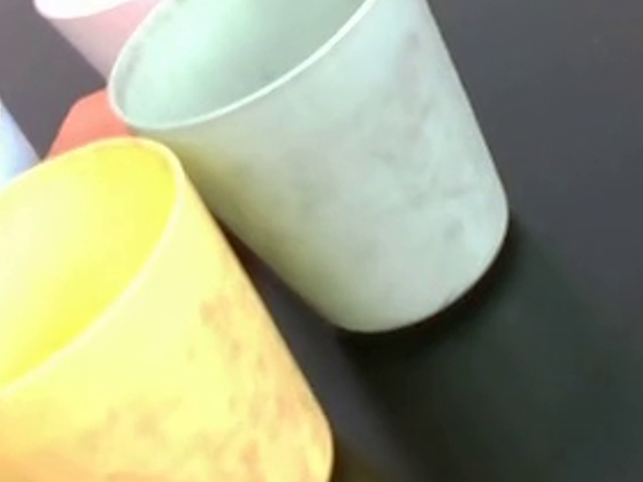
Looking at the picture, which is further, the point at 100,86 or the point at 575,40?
the point at 100,86

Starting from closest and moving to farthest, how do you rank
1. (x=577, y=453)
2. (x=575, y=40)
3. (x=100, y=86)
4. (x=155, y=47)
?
(x=577, y=453) → (x=155, y=47) → (x=575, y=40) → (x=100, y=86)

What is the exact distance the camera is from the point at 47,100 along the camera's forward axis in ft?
1.836

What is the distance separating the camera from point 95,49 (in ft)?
1.284

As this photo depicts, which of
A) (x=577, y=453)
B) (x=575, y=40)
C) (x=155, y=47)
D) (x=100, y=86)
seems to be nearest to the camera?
(x=577, y=453)

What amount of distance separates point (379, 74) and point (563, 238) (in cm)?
7.4

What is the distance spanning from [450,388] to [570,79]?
11.3cm

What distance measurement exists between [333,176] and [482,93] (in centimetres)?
11.4

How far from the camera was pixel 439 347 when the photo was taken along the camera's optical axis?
1.124ft

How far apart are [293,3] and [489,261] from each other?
0.083 m

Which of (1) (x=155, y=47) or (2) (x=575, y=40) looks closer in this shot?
(1) (x=155, y=47)

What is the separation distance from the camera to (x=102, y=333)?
0.256 metres

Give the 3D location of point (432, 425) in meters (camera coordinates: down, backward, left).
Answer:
(0.043, -0.325, -0.026)

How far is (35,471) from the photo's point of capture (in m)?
0.273

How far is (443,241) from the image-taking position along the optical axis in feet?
1.110

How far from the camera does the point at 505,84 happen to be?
1.350 feet

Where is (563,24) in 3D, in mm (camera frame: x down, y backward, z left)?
(-66, -419, -73)

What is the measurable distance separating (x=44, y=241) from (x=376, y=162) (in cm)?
7.7

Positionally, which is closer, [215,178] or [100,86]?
[215,178]

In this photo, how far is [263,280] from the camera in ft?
1.297

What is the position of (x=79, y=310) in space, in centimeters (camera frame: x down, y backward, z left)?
(1.6, -32.3, 5.6)

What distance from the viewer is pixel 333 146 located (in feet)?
1.013

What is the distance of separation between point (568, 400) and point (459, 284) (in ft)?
0.164
